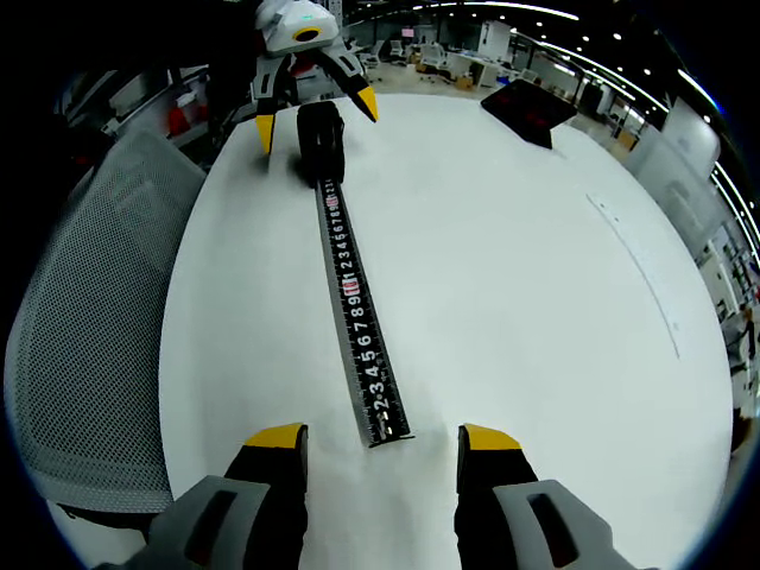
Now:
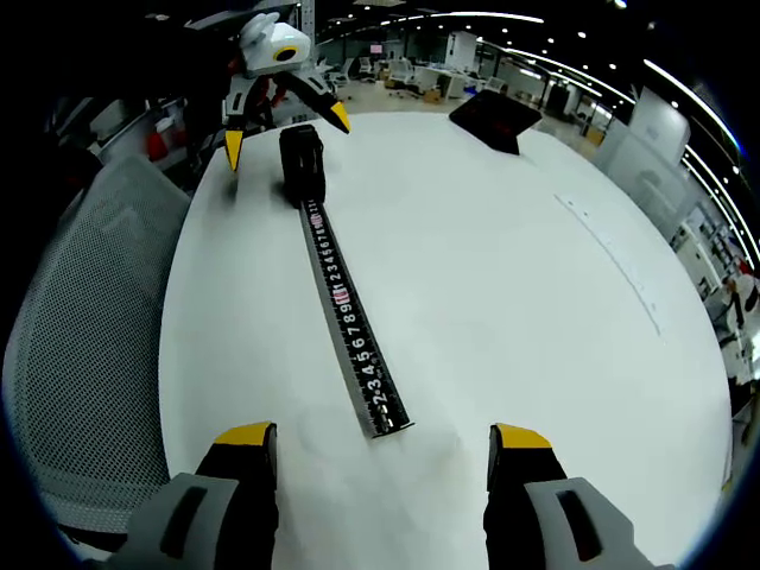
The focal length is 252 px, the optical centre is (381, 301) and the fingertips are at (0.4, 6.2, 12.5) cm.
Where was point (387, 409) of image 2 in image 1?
[388, 416]
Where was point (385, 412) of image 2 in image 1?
[385, 419]
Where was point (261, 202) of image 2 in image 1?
[278, 180]
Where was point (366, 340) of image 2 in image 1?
[373, 338]
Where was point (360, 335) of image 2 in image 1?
[367, 332]
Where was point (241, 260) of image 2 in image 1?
[252, 241]
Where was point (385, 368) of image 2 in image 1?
[390, 371]
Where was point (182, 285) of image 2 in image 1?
[190, 265]
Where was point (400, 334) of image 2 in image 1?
[410, 332]
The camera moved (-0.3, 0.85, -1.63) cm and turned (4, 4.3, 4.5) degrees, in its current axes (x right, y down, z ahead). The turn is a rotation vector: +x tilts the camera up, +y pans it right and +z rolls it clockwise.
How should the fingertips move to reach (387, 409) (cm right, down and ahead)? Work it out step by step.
In image 1: (388, 416)
Lens distortion: small
Without the rotation = (388, 416) rotated by (-4, -4.3, -4.5) degrees = (379, 438)
Parallax in y = 438 - 409 = 29 px
Pixels from centre = 438 - 301 = 137 px
Depth = (focal length × move down - pixels from centre × move ahead) / parallax = (252 × 0.85 - 137 × (-1.63)) / 29 = (214.2 - (-223.31)) / 29 = 437.51 / 29 = 15.1 cm
Right of the camera ≈ 0.4 cm
Down from the camera ≈ 6.9 cm
Offset = (right, down, depth) - fingertips = (0.4, 6.9, 15.1) - (0.4, 6.2, 12.5) = (0.0, 0.7, 2.6) cm
Would closing now pinch that exact spot? no
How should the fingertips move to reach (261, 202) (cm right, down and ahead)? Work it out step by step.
In image 1: (278, 180)
Lens distortion: large, but it has little effect on this depth
Without the rotation = (278, 180) rotated by (-4, -4.3, -4.5) degrees = (250, 206)
Parallax in x = 250 - 261 = -11 px
Pixels from centre = 250 - 381 = -131 px
Depth = (focal length × move right - pixels from centre × move ahead) / parallax = (252 × (-0.3) - (-131) × (-1.63)) / (-11) = (-75.6 - 213.53) / (-11) = -289.13 / (-11) = 26.3 cm
Right of the camera ≈ -14.5 cm
Down from the camera ≈ -12.0 cm
Offset = (right, down, depth) - fingertips = (-14.5, -12.0, 26.3) - (0.4, 6.2, 12.5) = (-14.9, -18.2, 13.8) cm
Would closing now pinch that exact spot? no
